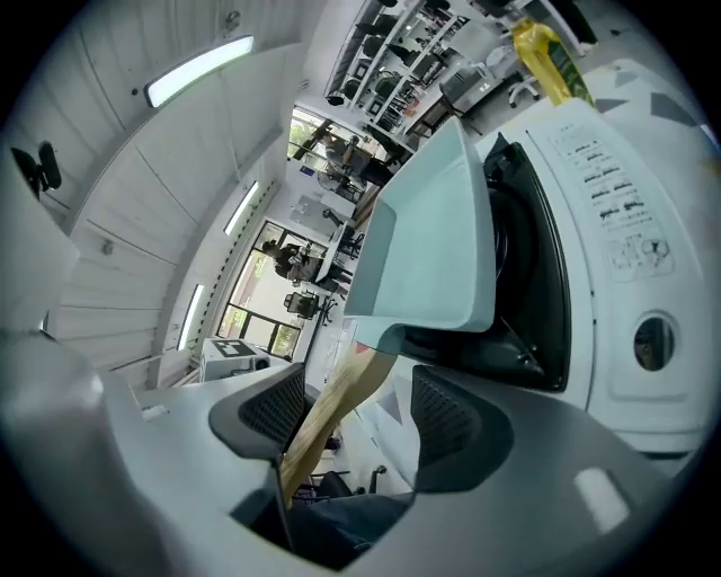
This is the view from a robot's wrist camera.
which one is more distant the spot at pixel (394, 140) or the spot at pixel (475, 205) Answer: spot at pixel (394, 140)
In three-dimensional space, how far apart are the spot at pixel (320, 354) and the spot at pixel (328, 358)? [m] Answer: 0.61
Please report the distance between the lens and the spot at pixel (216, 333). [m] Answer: 3.83
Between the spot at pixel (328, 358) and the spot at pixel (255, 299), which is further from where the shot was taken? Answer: spot at pixel (255, 299)
